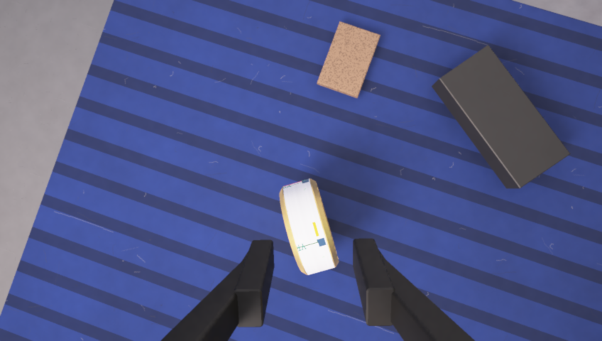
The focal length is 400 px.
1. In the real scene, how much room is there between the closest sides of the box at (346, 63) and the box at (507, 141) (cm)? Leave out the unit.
6.8
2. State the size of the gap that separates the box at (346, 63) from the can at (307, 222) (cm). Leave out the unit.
10.1
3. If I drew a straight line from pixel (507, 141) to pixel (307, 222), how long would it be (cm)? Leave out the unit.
21.0
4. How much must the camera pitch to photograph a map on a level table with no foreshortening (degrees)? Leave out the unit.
4
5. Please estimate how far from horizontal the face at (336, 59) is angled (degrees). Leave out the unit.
0
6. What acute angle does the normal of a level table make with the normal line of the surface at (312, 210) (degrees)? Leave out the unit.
21
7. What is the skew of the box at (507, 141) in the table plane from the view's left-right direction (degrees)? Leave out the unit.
56
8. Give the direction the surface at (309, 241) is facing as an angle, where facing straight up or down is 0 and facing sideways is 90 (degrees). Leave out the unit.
13
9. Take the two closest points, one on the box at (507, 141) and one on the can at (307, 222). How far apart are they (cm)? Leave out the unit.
15.6
